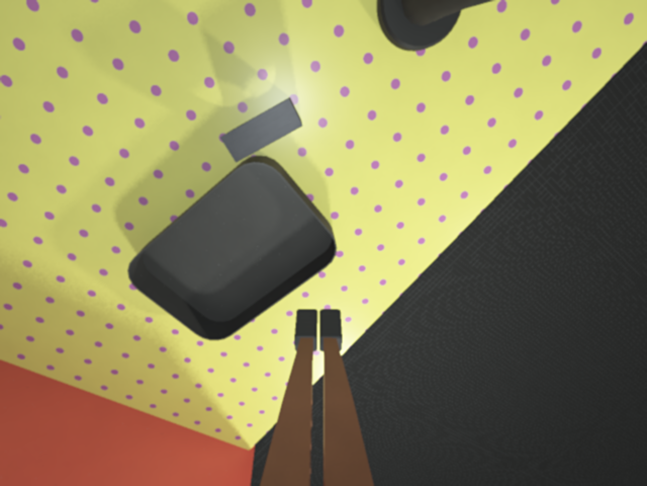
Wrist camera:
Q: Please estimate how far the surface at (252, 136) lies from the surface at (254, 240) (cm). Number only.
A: 16.3
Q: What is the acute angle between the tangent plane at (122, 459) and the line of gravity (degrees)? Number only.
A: 0
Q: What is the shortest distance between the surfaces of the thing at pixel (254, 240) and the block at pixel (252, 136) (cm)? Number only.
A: 0.8
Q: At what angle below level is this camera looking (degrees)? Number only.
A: 64
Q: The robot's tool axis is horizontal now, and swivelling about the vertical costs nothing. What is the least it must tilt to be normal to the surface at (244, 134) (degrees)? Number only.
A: 90
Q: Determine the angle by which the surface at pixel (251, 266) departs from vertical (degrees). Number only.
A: 90
